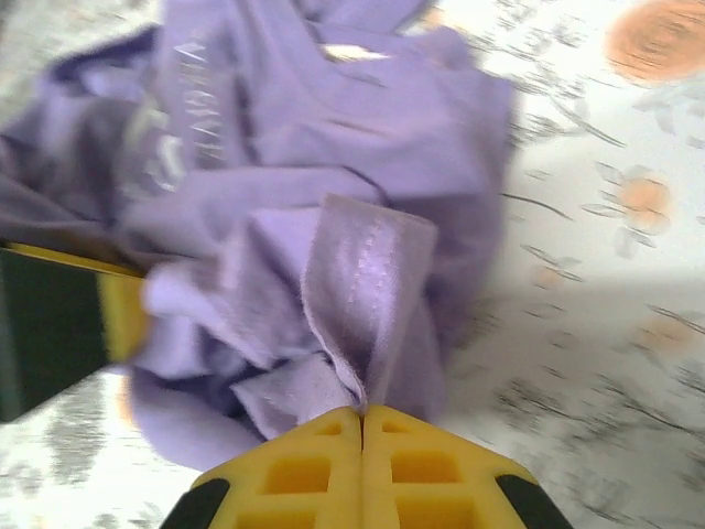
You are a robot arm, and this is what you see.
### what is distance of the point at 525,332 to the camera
The camera is 0.151 metres from the point at 525,332.

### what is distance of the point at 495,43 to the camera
The camera is 0.196 metres from the point at 495,43.

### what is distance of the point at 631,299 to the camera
The camera is 0.139 metres from the point at 631,299.

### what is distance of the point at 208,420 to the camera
The camera is 0.166 metres from the point at 208,420.

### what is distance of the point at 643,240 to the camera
The camera is 0.142 metres from the point at 643,240.

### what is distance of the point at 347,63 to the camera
The camera is 0.209 metres from the point at 347,63.

